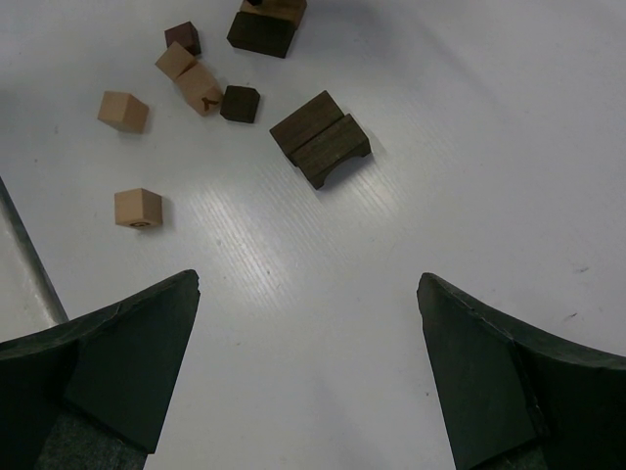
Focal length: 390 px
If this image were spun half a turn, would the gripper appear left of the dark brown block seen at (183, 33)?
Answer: yes
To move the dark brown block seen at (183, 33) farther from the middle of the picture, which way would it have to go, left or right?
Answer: left
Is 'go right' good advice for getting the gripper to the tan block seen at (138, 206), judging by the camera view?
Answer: no
